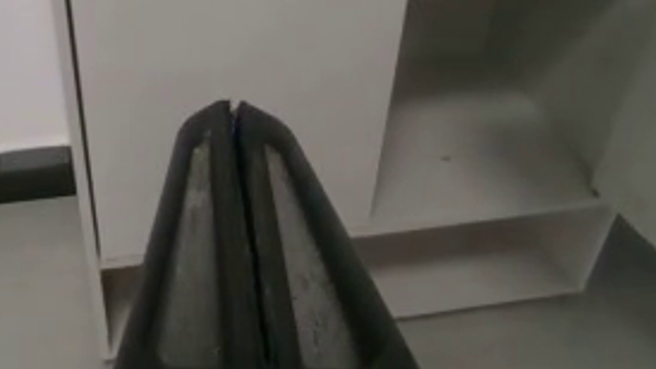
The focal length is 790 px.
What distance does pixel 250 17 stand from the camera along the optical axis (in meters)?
0.494

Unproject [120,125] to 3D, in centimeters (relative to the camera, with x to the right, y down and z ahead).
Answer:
(-14.0, -3.9, 51.0)

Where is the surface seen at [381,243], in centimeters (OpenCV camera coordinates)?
(4.7, 5.7, 80.4)

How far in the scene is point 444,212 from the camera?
69.2cm

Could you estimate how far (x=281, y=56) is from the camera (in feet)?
1.714

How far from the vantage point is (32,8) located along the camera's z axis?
2.214 ft

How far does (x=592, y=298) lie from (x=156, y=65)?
1.682 ft

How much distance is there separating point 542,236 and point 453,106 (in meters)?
0.161

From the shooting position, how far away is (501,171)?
2.407 ft

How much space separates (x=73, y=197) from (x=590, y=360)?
518 mm

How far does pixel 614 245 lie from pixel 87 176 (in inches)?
22.13

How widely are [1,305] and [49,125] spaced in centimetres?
18.4

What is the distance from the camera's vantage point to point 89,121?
1.634 ft

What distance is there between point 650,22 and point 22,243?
1.893 feet

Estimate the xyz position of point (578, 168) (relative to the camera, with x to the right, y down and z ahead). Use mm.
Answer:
(209, -15, 737)

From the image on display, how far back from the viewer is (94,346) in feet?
2.240

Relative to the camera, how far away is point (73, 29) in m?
0.453

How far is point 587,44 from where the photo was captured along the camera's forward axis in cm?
70.7
